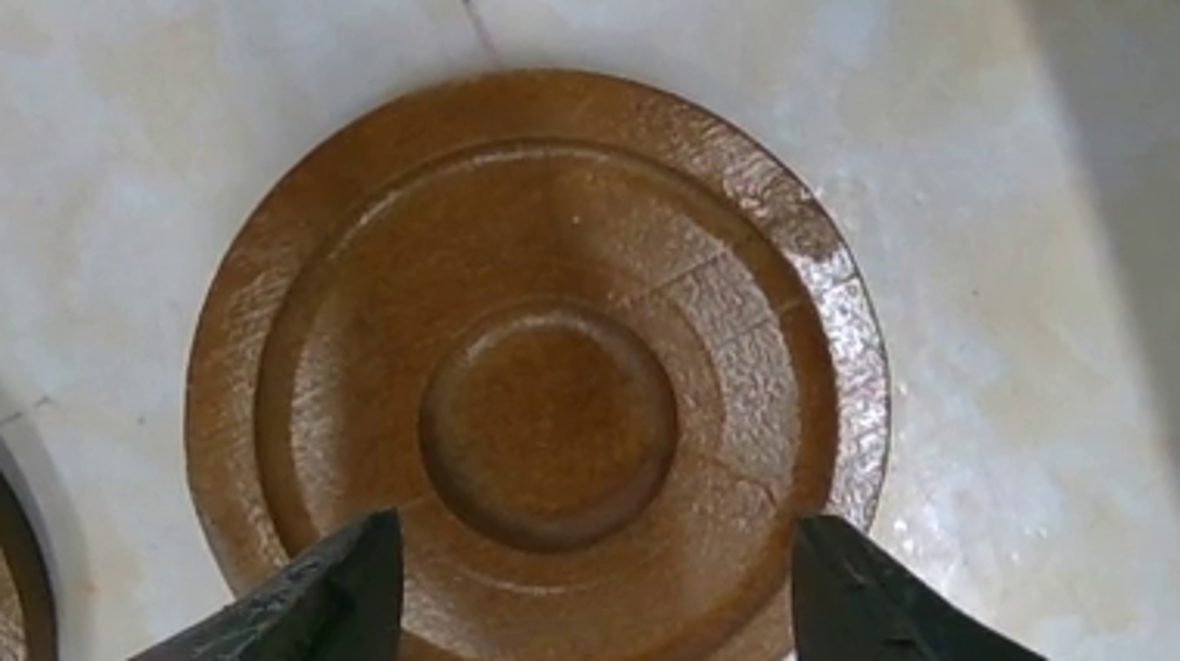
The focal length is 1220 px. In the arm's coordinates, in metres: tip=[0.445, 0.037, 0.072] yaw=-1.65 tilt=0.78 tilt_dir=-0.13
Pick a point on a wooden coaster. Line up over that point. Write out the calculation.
Wooden coaster: pixel (541, 318)
Spot straight below the gripper: (584, 475)
Gap right in the picture: about -0.007 m
Gap up in the picture: about 0.026 m
Picture right, in the arm's axes = (cos(yaw), sin(yaw)) = (cos(-1.65), sin(-1.65)) = (-0.079, -0.997)
Picture up, in the arm's axes = (-sin(yaw), cos(yaw)) = (0.997, -0.079)
Move = gap right * picture right + gap up * picture up = -0.007 * (-0.079, -0.997) + 0.026 * (0.997, -0.079) = (0.026, 0.005) m
Target = tip + move = (0.445, 0.037) + (0.026, 0.005) = (0.471, 0.042) m
Length of the move = sqrt(0.026^2 + 0.005^2) = 0.026 m
Lined up to begin with (within 0.02 m)? 0.026 >= 0.02, so no
